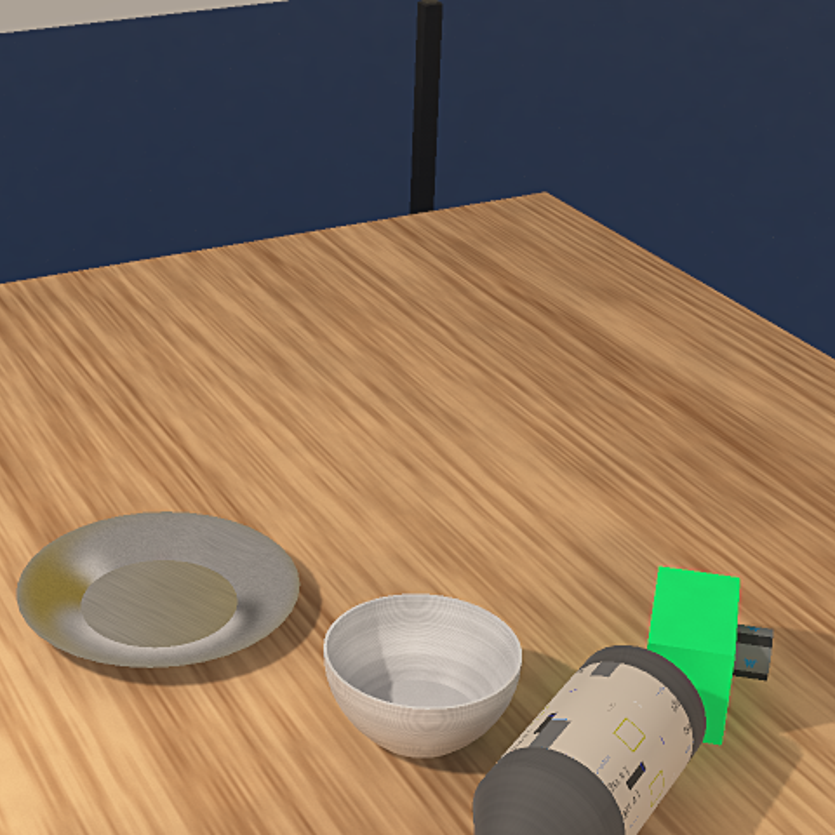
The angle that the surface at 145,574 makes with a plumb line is 90 degrees.
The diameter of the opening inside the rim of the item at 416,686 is 84 mm.
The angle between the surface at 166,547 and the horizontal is 28 degrees.
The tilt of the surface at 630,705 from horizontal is 18 degrees.
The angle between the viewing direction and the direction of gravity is 63 degrees.
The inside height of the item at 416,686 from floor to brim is 37 mm.
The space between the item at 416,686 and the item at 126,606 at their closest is 45 mm.
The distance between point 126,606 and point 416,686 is 155 mm.
